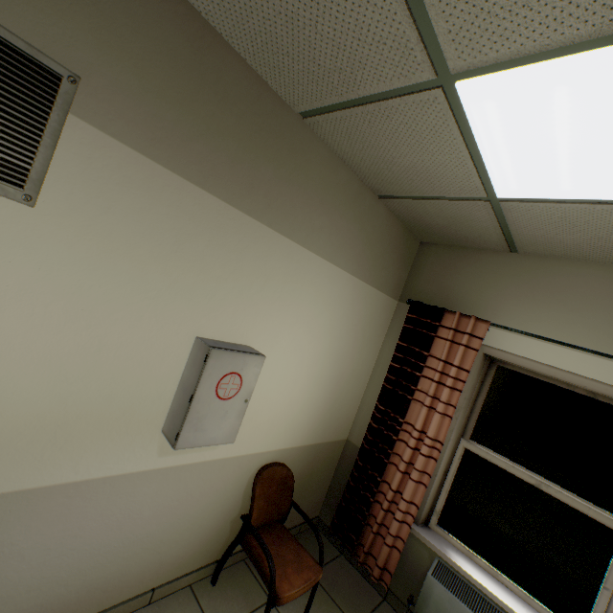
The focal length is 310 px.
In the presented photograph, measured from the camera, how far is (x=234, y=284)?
6.12 ft

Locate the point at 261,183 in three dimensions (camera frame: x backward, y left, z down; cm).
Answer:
(-181, 26, -73)

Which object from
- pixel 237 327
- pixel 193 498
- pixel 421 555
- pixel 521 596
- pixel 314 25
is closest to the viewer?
pixel 314 25

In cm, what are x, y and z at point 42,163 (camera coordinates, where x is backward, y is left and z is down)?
(-114, 98, -53)

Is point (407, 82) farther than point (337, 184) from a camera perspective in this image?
No

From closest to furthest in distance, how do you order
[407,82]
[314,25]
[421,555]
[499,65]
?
[499,65], [314,25], [407,82], [421,555]

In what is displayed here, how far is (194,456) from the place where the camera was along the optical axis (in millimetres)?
2000

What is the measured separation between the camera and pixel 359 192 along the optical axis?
2.44 meters

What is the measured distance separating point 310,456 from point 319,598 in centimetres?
105

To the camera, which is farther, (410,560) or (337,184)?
(410,560)

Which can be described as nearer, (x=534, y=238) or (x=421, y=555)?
(x=534, y=238)

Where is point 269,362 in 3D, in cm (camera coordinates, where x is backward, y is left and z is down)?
(-224, 27, 41)

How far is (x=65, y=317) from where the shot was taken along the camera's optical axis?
1327mm

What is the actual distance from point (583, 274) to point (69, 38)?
3.36 m

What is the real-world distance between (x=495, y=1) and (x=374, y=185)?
58.0 inches

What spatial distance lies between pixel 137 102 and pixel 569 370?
3187 mm

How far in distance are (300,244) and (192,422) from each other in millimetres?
1304

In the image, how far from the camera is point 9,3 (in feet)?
3.28

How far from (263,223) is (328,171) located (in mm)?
649

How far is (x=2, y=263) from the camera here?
1.15 meters

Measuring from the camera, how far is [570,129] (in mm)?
1269

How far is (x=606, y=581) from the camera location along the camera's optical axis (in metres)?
2.03

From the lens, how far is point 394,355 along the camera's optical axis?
3100mm
